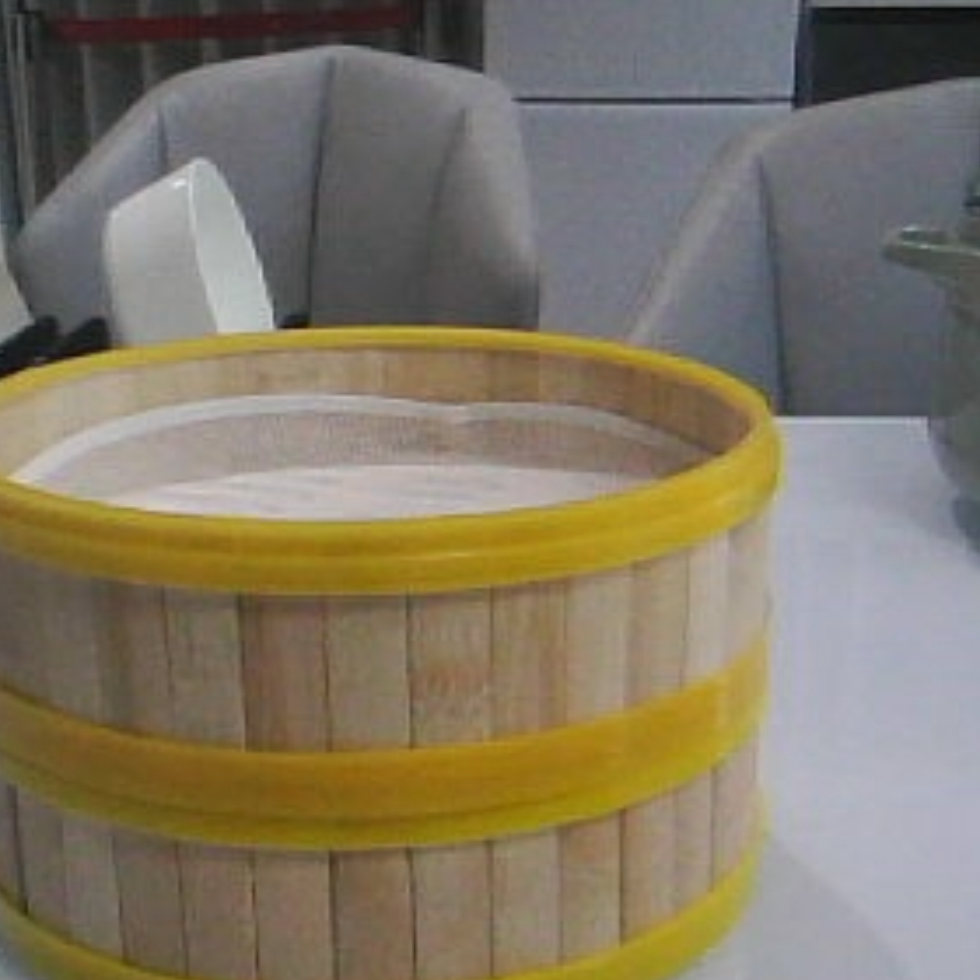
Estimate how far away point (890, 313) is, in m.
1.083
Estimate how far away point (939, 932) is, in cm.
45.7
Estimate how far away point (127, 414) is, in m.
0.523
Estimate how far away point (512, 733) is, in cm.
37.8
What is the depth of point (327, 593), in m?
0.359
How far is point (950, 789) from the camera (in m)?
0.535
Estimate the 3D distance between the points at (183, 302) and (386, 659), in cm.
40.7
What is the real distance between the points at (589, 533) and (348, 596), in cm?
5.4
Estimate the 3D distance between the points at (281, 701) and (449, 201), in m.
1.227
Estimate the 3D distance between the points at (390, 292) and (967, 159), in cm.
58.1
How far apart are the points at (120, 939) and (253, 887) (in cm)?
4.1
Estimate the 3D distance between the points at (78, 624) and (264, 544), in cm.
5.0
